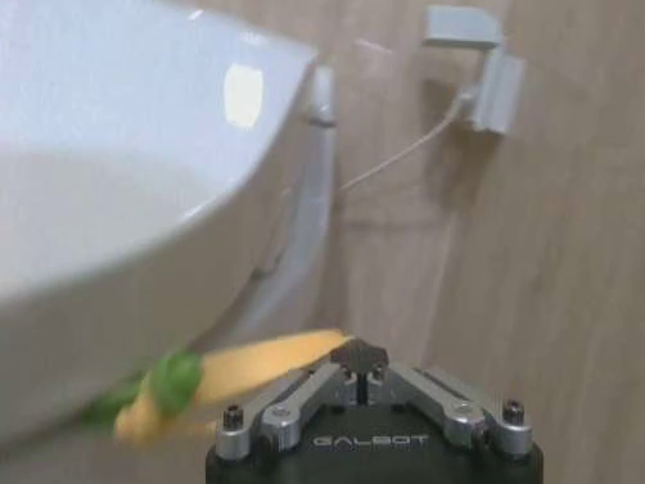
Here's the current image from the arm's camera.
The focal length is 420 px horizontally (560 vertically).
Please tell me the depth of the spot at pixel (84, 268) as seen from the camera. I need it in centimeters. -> ~17.6 centimetres.
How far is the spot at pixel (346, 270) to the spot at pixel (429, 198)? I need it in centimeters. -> ~18.8 centimetres.
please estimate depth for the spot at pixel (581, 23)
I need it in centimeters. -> ~42.8 centimetres.
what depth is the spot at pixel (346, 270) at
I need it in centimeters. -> ~79.3 centimetres.
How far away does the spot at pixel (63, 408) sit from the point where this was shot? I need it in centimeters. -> ~18.0 centimetres.
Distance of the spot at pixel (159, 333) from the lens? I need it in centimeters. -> ~22.0 centimetres.
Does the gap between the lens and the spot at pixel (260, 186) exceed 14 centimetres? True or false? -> True.
